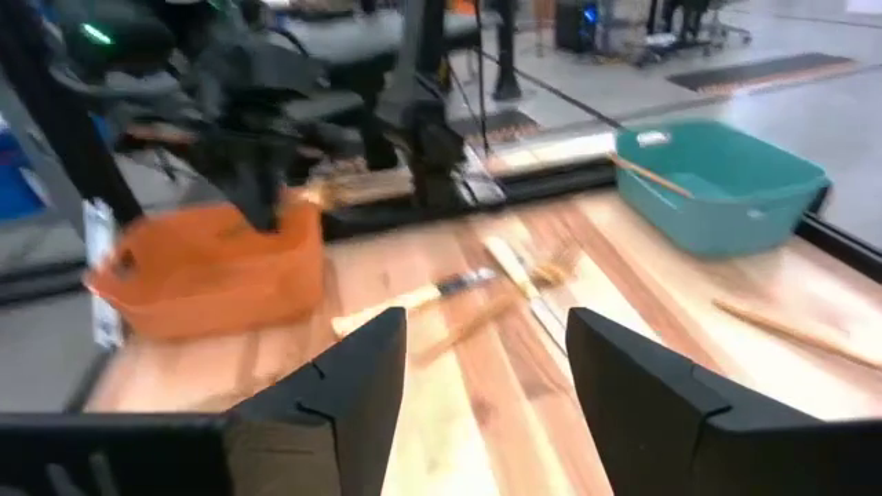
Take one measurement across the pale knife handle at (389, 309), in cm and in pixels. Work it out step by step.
Actual size: about 11.2 cm
Edge pixels: (334, 329), (438, 292)
Size in the image = sqrt((438 - 334)^2 + (329 - 292)^2) = 110 px
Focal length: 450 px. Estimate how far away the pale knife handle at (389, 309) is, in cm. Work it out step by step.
Depth = focal length * actual size / size in the image = 450 * 11.2 / 110 = 45.8 cm
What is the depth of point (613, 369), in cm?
8.2
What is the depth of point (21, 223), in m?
2.164
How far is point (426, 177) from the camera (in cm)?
55.8
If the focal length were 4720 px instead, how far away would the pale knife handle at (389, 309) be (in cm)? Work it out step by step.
Depth = focal length * actual size / size in the image = 4720 * 11.2 / 110 = 480.6 cm
